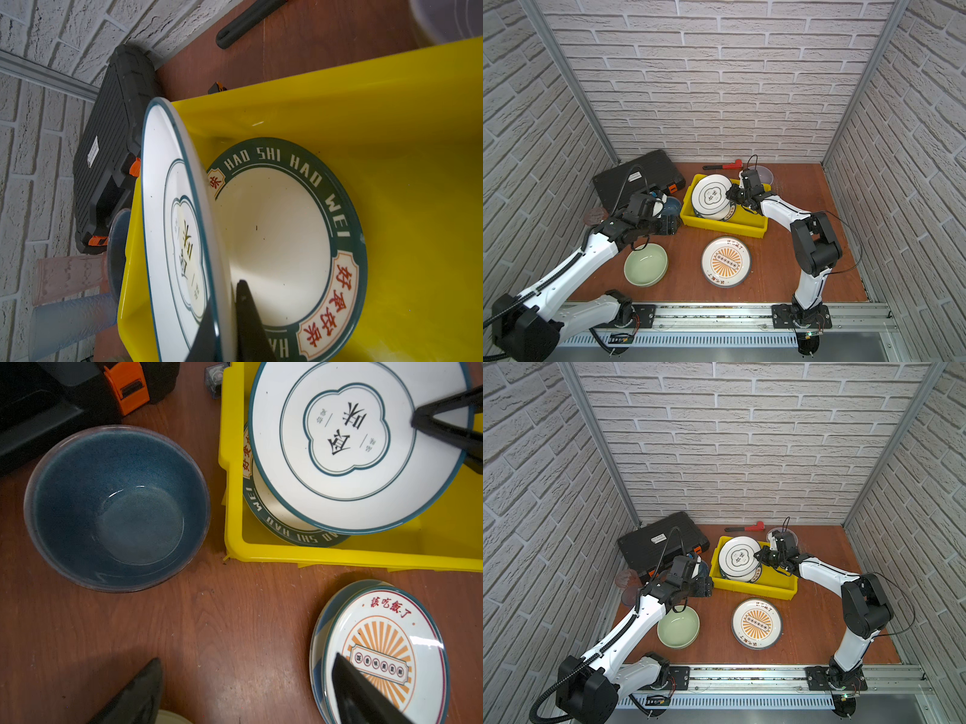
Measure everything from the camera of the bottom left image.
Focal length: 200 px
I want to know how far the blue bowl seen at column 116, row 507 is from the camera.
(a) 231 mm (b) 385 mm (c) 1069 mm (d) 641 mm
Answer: (a)
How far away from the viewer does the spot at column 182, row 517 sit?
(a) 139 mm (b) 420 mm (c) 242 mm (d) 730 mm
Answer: (c)
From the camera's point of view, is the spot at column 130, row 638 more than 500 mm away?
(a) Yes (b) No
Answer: (b)
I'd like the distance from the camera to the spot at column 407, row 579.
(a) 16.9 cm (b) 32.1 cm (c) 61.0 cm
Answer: (b)
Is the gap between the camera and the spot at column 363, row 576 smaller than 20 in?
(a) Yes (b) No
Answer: (a)
